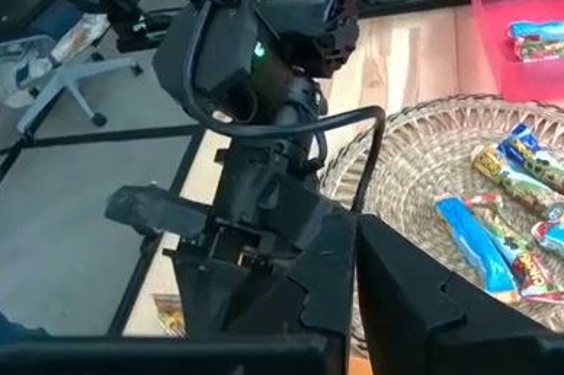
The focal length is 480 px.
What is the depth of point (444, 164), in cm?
55.7
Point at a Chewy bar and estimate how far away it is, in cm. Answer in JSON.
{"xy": [521, 147], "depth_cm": 52.0}
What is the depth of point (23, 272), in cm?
178.5
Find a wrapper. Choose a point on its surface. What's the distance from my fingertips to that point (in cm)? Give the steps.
Where the fingertips would meet: pixel (362, 238), depth: about 10.9 cm
Wrapper: pixel (473, 239), depth: about 45.7 cm
Forward = object depth - fingertip depth = 45.7 - 10.9 = 34.8 cm
Right of the fingertips: about 14.1 cm
Down from the fingertips: about 6.1 cm
Distance = sqrt(forward^2 + right^2 + down^2) = sqrt(34.8^2 + 14.1^2 + 6.1^2) = 38.0 cm
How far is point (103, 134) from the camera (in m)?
2.274
